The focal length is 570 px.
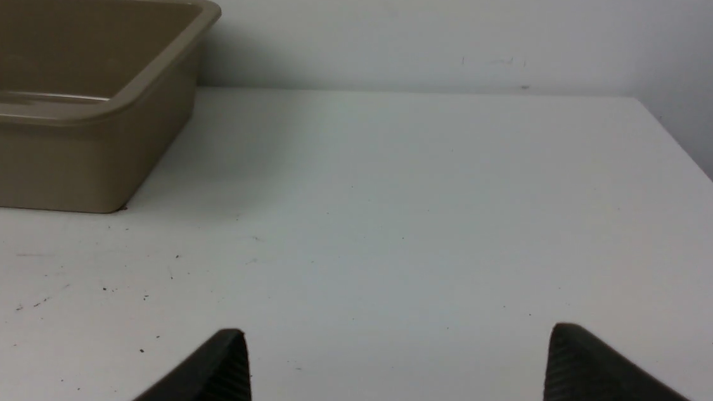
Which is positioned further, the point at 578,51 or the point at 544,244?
the point at 578,51

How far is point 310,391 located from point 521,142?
31.6 cm

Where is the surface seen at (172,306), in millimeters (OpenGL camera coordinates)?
(-107, -62, -338)

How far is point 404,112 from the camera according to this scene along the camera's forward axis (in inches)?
21.76

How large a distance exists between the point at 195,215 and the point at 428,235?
0.541 feet

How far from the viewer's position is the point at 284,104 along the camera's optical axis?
1.827ft

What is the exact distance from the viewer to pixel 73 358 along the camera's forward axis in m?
0.31

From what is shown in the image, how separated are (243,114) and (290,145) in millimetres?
72

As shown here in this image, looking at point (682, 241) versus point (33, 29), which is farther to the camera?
point (33, 29)

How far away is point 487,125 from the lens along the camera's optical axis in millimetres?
536

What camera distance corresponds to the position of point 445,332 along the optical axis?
32.5 cm

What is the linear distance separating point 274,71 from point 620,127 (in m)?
0.34

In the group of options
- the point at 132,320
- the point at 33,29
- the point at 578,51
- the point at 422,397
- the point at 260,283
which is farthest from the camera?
the point at 578,51

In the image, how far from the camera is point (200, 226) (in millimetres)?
400

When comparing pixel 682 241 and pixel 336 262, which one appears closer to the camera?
pixel 336 262

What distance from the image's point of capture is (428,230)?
15.86 inches

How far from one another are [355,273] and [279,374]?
0.09 metres

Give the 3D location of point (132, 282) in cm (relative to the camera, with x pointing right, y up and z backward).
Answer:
(-13.5, -5.0, -35.3)

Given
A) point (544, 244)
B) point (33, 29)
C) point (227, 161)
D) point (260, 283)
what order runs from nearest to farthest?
point (260, 283), point (544, 244), point (227, 161), point (33, 29)

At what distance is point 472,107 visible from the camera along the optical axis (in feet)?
1.85

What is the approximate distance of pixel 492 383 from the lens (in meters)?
0.30

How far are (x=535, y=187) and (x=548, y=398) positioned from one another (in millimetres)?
356

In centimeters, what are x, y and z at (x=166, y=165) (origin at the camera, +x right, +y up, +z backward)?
(-15.0, 2.8, -46.2)
